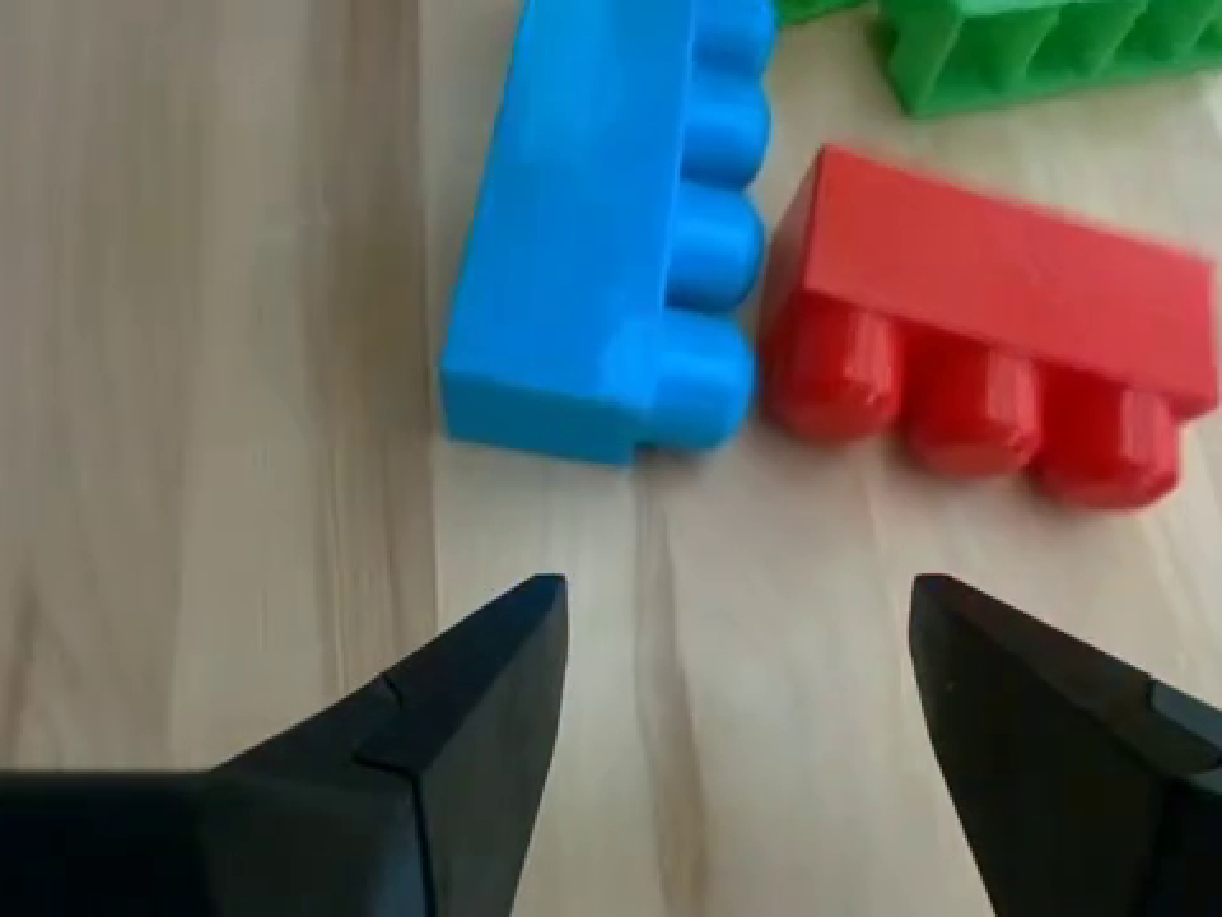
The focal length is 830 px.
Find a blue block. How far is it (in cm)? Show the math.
Position in the image: (594, 230)
Opposite edges: (475, 215), (762, 237)
Size in pixels = √((762 − 475)² + (237 − 215)²) = 288 px
True size ≈ 5.8 cm
Distance from the camera = focal length × true size / size in pixels = 830 × 5.8 / 288 = 16.7 cm
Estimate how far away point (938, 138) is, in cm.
22.9
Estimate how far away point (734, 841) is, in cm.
15.6
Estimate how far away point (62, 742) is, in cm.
14.3
